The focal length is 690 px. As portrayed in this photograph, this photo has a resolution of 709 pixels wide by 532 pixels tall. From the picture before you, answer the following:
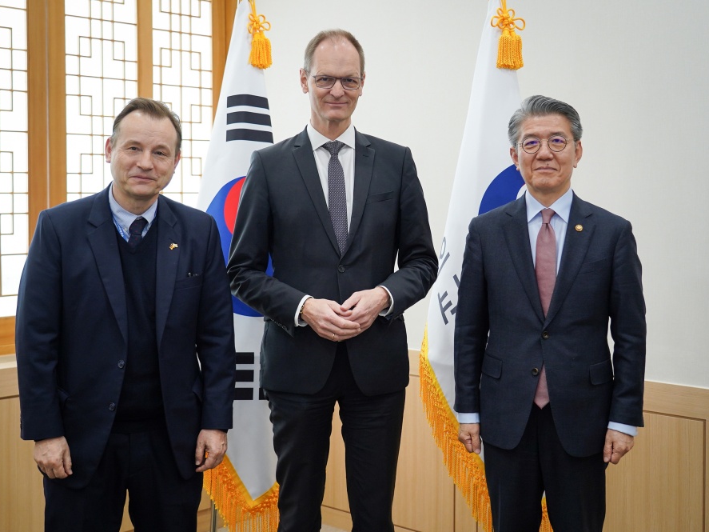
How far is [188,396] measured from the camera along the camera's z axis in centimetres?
183

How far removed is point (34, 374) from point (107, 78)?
2304 millimetres

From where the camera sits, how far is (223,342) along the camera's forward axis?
6.24ft

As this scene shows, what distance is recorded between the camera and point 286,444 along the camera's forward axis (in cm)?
195

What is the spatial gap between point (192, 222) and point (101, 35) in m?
2.11

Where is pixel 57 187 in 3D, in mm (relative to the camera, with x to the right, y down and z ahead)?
(-1454, -383, 3382)

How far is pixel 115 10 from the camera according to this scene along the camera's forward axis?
3610 millimetres

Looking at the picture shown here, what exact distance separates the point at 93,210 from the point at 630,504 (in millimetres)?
2328

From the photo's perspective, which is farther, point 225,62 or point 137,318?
point 225,62

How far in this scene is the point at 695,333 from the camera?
2658 millimetres

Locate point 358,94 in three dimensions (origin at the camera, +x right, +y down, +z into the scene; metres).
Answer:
(0.01, -0.50, 2.03)

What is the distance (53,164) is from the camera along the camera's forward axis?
3.37 meters

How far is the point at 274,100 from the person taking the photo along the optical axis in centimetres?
398

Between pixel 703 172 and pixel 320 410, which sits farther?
pixel 703 172

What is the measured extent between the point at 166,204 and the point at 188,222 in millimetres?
80

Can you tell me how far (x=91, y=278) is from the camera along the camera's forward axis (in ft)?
5.72

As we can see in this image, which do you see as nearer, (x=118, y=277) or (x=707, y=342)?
(x=118, y=277)

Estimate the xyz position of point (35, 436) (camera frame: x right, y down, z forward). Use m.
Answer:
(-0.77, 0.41, 1.68)

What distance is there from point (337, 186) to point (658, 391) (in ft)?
5.29

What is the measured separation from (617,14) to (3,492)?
128 inches

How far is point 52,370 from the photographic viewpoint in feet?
5.61

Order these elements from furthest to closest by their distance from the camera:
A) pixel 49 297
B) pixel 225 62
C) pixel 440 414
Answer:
pixel 225 62 → pixel 440 414 → pixel 49 297

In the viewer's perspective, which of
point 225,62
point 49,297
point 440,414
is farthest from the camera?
point 225,62
